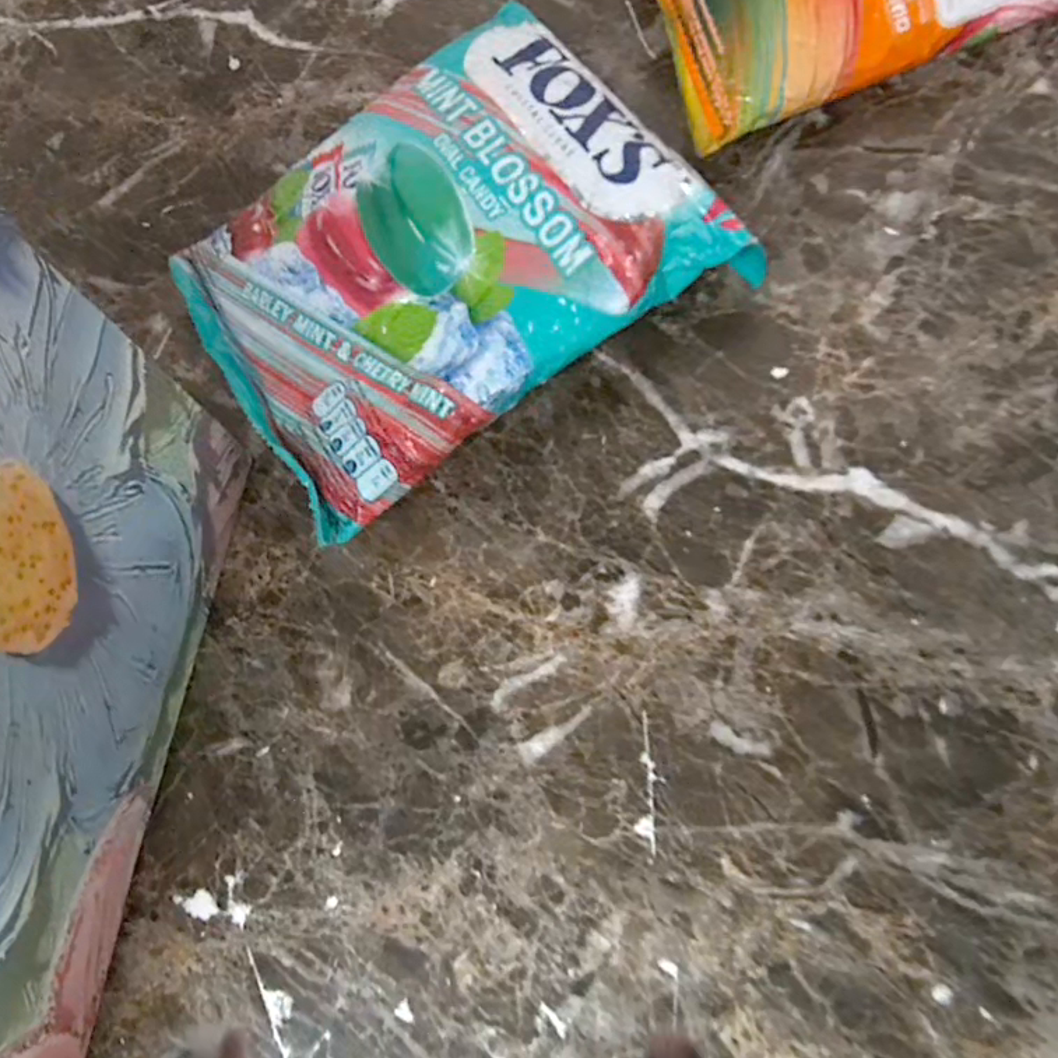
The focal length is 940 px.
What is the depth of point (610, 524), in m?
0.273
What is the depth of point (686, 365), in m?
0.281
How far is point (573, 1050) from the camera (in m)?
0.234
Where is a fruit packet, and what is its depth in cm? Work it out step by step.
Position in the image: (487, 225)
Edges: (235, 392), (652, 133)
Size in pixels = √((652 − 235)² + (392 − 133)²) = 491 px
Real size ≈ 14.5 cm
Distance from the camera = focal length × real size / size in pixels = 940 × 14.5 / 491 = 27.8 cm
